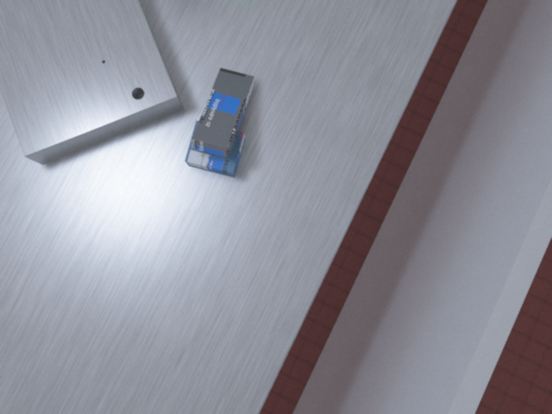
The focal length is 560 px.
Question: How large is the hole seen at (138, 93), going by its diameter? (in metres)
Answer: 0.015 m

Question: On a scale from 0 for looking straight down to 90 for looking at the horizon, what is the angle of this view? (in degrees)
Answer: 7 degrees

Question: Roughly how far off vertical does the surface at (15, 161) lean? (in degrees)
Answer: 90 degrees

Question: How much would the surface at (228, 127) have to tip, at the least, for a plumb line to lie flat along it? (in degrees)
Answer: 65 degrees

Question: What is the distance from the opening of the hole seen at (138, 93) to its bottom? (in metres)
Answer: 0.022 m

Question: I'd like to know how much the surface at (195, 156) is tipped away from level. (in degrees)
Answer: 0 degrees

